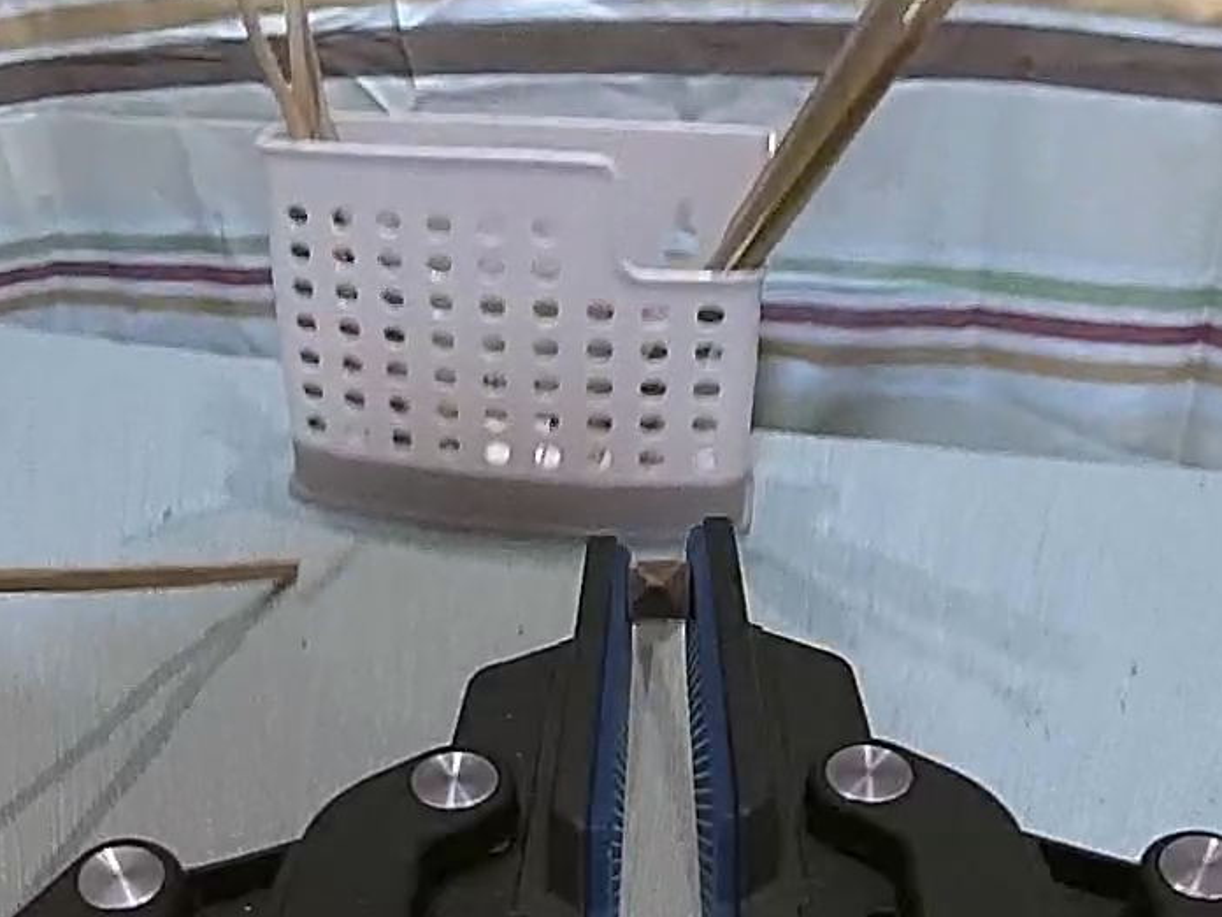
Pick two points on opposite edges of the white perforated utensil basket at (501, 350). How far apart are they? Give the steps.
Real size ≈ 18.1 cm
Opposite edges: (276, 315), (757, 335)
Size in pixels = √((757 − 276)² + (335 − 315)²) = 481 px
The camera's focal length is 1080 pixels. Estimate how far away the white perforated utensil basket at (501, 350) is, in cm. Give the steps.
Depth = focal length × real size / size in pixels = 1080 × 18.1 / 481 = 40.6 cm
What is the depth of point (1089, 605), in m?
0.353
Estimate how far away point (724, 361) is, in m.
0.379
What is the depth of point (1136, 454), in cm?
54.1
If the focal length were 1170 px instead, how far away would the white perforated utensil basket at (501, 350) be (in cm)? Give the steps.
Depth = focal length × real size / size in pixels = 1170 × 18.1 / 481 = 44.0 cm
